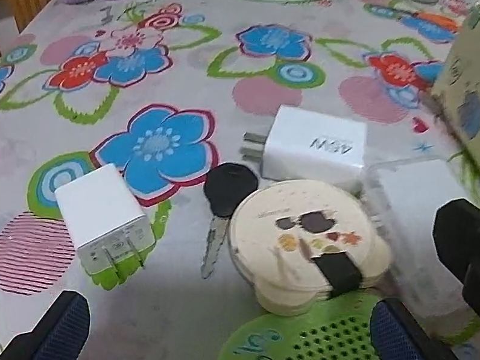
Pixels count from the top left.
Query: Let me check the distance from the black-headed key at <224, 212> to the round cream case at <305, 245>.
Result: 5.1 centimetres
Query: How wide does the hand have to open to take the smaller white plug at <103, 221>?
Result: 3.8 centimetres
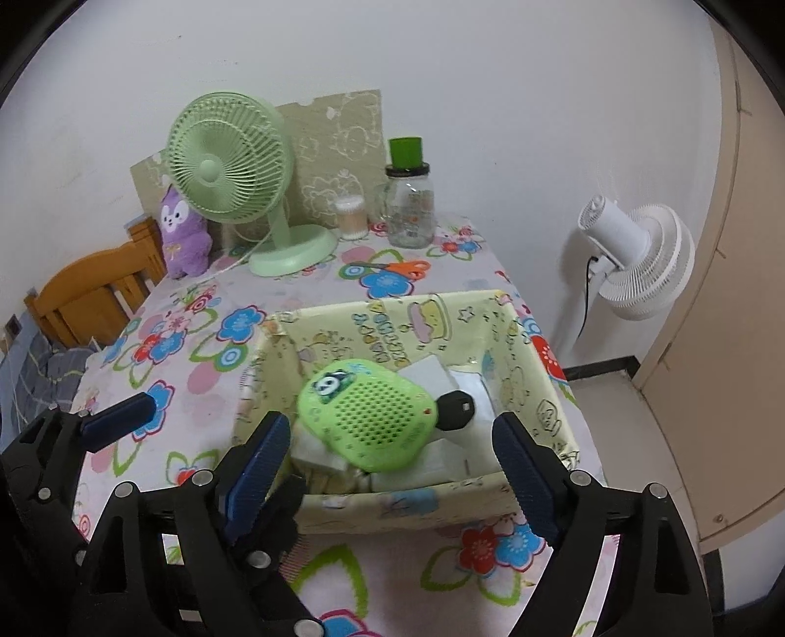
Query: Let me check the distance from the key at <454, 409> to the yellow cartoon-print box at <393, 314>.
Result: 8.9 centimetres
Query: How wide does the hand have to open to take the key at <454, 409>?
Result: 2.6 centimetres
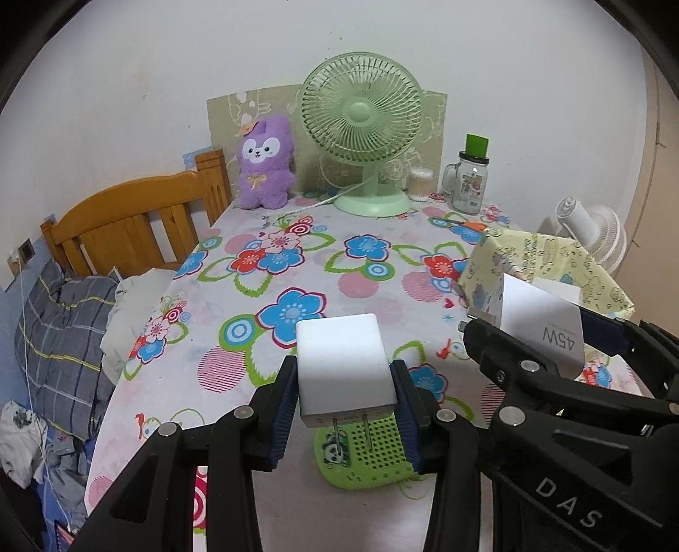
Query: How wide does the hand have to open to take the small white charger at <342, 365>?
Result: 3.7 centimetres
